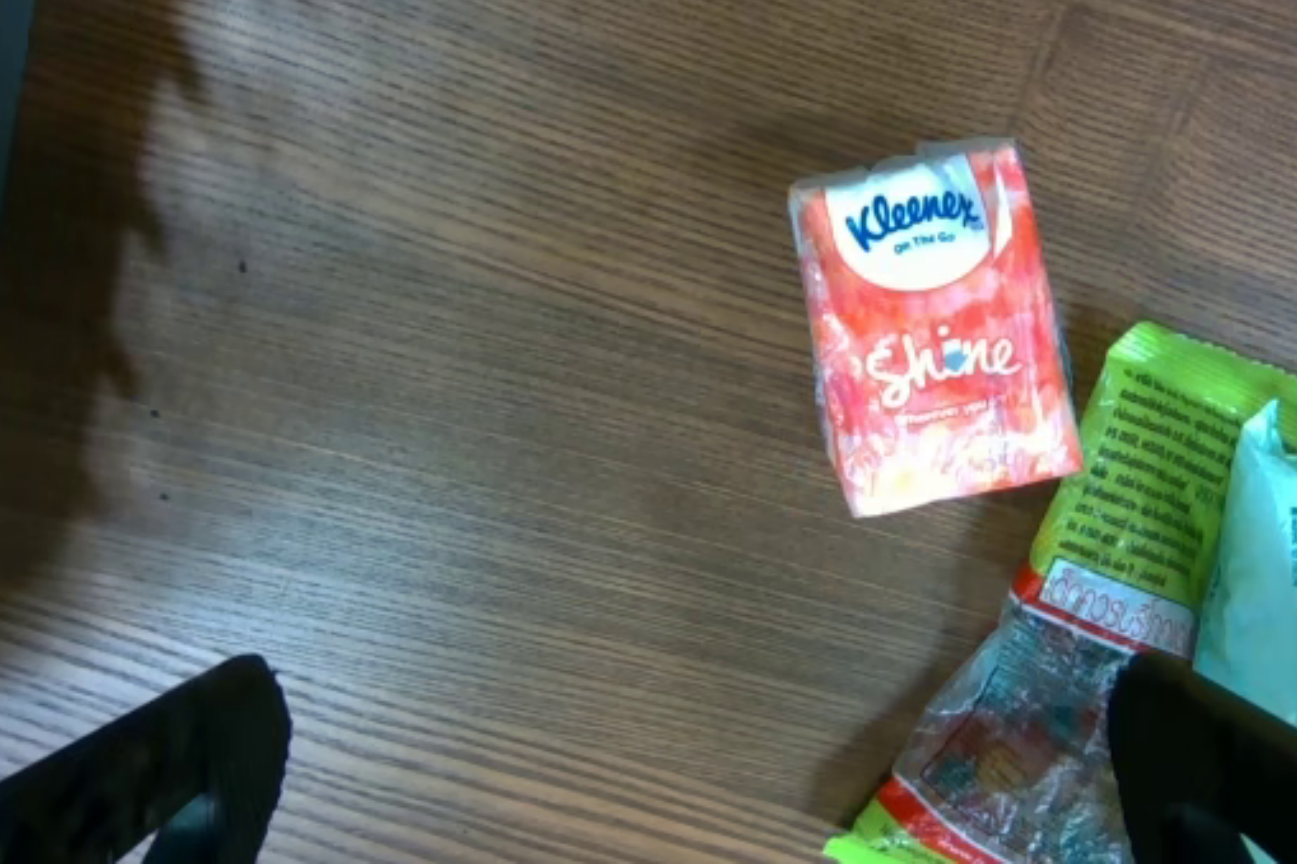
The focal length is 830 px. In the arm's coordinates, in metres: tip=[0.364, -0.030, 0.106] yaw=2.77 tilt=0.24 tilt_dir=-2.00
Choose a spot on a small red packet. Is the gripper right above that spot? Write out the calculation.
Small red packet: pixel (941, 381)
Where the gripper would land: (694, 436)
Error right in the picture: about 0.053 m
Error up in the picture: about 0.021 m
Picture right, in the arm's axes = (cos(yaw), sin(yaw)) = (cos(2.77), sin(2.77)) = (-0.932, 0.363)
Picture up, in the arm's axes = (-sin(yaw), cos(yaw)) = (-0.363, -0.932)
Move = error right * picture right + error up * picture up = 0.053 * (-0.932, 0.363) + 0.021 * (-0.363, -0.932) = (-0.057, 0.000) m
Target = tip + move = (0.364, -0.030) + (-0.057, 0.000) = (0.307, -0.030) m
Length of the move = sqrt((-0.057)^2 + 0.000^2) = 0.057 m
Lined up (within 0.02 m)? 0.057 >= 0.02, so no
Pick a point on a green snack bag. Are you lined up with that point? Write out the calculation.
Green snack bag: pixel (997, 791)
Where the gripper would land: (694, 436)
Error right in the picture: about 0.079 m
Error up in the picture: about -0.089 m
Picture right, in the arm's axes = (cos(yaw), sin(yaw)) = (cos(2.77), sin(2.77)) = (-0.932, 0.363)
Picture up, in the arm's axes = (-sin(yaw), cos(yaw)) = (-0.363, -0.932)
Move = error right * picture right + error up * picture up = 0.079 * (-0.932, 0.363) + (-0.089) * (-0.363, -0.932) = (-0.041, 0.112) m
Target = tip + move = (0.364, -0.030) + (-0.041, 0.112) = (0.323, 0.082) m
Length of the move = sqrt((-0.041)^2 + 0.112^2) = 0.119 m
Lined up (within 0.02 m)? 0.119 >= 0.02, so no
